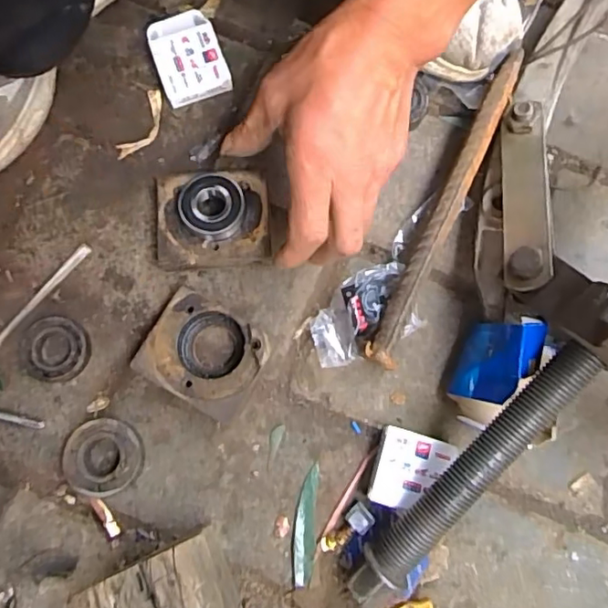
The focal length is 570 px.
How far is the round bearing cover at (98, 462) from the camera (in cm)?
38.8
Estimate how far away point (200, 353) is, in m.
0.384
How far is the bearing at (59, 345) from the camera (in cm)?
40.4
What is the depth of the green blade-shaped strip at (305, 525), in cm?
38.3
